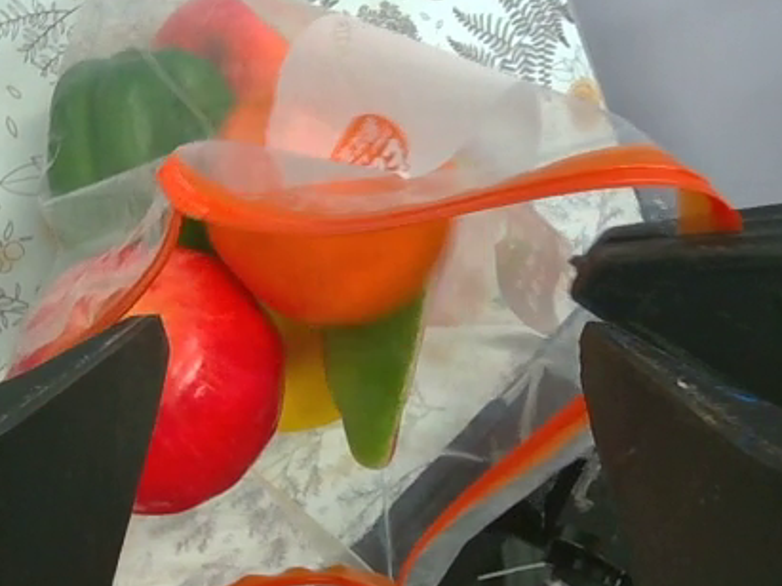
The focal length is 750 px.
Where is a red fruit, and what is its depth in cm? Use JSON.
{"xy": [221, 404], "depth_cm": 18.6}
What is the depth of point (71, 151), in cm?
25.7
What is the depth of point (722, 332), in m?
0.14
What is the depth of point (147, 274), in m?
0.19
